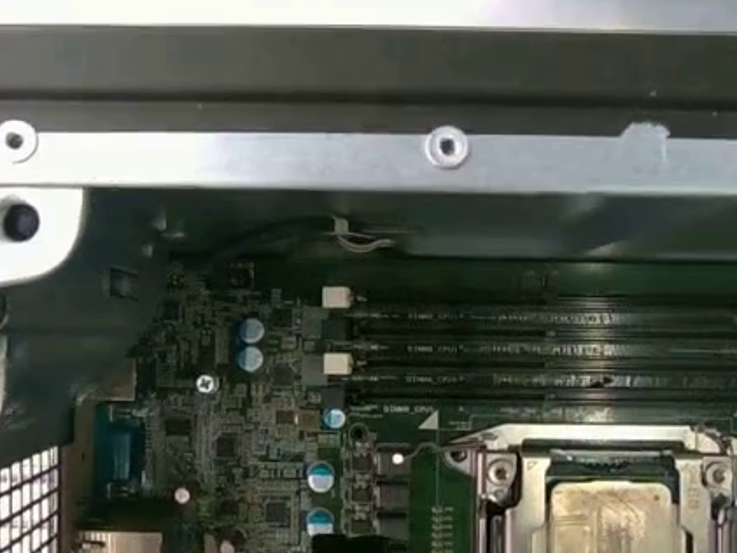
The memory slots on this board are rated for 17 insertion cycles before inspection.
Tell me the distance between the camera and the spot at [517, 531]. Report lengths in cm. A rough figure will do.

22 cm.

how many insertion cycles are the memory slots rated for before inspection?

They're rated for 17 insertion cycles before inspection.

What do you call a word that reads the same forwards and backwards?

A palindrome

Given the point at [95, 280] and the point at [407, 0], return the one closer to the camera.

The point at [95, 280].

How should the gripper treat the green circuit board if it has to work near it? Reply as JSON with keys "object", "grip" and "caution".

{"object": "green circuit board", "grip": "avoid gripping components; touch only the board edges if needed", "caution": "power off and ground against static first, and don't press on the capacitors or sockets"}

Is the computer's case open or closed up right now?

It's open, with the board inside exposed.

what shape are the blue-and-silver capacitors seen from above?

Round

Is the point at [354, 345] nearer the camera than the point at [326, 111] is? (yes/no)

No.

